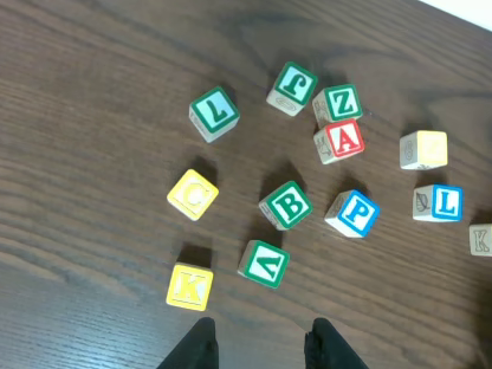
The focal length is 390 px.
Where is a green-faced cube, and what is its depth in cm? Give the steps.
Position in the image: (213, 110)
Endpoints: (201, 96), (226, 132)
Size in the image = √((226 − 201)² + (132 − 96)²) = 44 px
Actual size ≈ 3.4 cm
Depth = focal length × actual size ÷ size in the image = 390 × 3.4 ÷ 44 = 30.1 cm
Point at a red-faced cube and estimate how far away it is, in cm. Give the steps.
Position in the image: (340, 142)
Endpoints: (317, 148), (359, 134)
Size in the image = √((359 − 317)² + (148 − 134)²) = 44 px
Actual size ≈ 3.8 cm
Depth = focal length × actual size ÷ size in the image = 390 × 3.8 ÷ 44 = 33.7 cm
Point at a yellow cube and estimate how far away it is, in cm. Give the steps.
Position in the image: (192, 195)
Endpoints: (180, 211), (204, 179)
Size in the image = √((204 − 180)² + (211 − 179)²) = 40 px
Actual size ≈ 3.1 cm
Depth = focal length × actual size ÷ size in the image = 390 × 3.1 ÷ 40 = 30.2 cm
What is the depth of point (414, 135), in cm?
34.5
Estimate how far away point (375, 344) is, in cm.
34.9
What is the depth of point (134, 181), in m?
0.318
